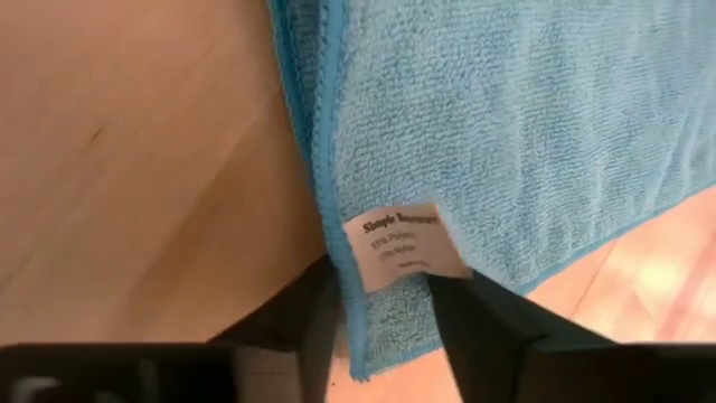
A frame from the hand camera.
- What's the depth to the white care label? (Unit: cm) Leave out the unit.
= 9
- As the gripper's camera sees it, which way, up or down, to aim at the white care label?
= up
